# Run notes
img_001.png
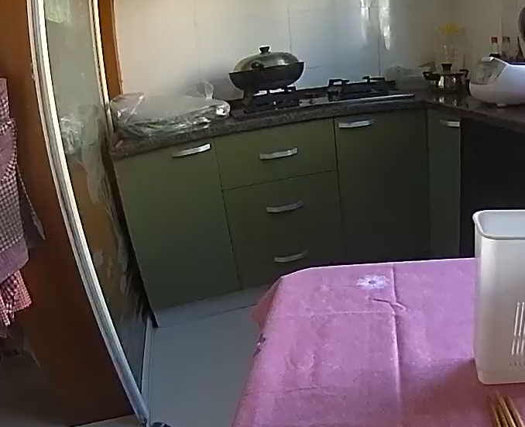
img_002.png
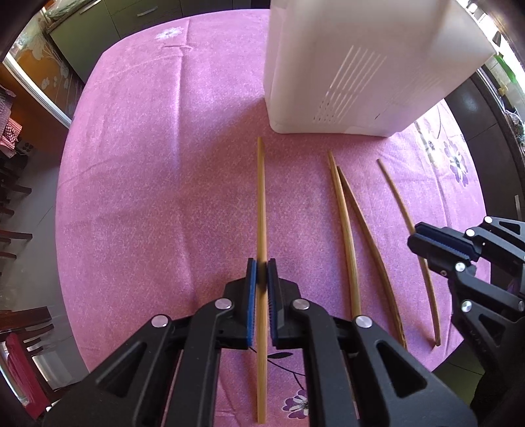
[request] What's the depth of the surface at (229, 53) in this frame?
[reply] Approx. 17 cm
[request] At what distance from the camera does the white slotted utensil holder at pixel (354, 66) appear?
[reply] Approx. 8 cm
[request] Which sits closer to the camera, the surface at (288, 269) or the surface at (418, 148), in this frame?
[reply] The surface at (288, 269)
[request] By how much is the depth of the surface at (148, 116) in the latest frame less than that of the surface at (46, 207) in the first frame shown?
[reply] 109 cm
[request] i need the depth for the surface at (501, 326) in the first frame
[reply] Approx. 37 cm
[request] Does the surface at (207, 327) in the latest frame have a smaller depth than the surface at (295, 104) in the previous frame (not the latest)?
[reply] Yes
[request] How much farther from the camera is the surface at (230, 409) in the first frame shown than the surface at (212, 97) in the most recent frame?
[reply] 131 cm
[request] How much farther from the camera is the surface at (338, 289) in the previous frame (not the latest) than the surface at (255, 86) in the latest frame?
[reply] 46 cm
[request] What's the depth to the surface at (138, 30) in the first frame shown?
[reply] Approx. 216 cm
